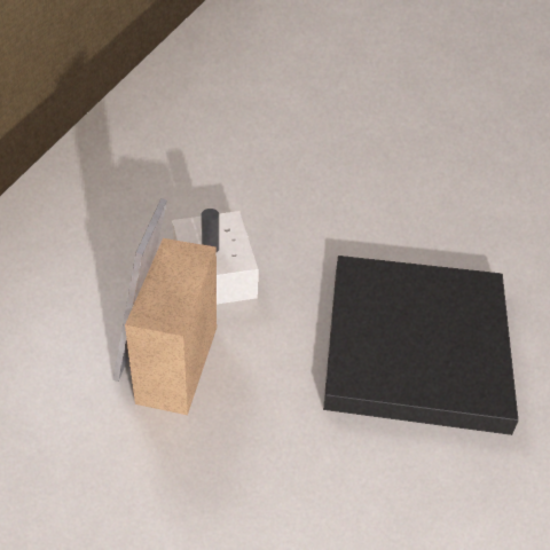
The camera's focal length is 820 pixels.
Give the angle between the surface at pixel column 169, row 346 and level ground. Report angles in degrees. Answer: 90 degrees
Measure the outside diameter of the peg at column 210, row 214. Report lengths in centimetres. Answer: 2.1 centimeters
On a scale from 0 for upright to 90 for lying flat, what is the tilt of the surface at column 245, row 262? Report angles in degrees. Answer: 90 degrees
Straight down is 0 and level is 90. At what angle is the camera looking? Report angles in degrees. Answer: 45 degrees
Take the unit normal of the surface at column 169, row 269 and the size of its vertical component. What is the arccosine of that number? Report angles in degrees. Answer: 0 degrees
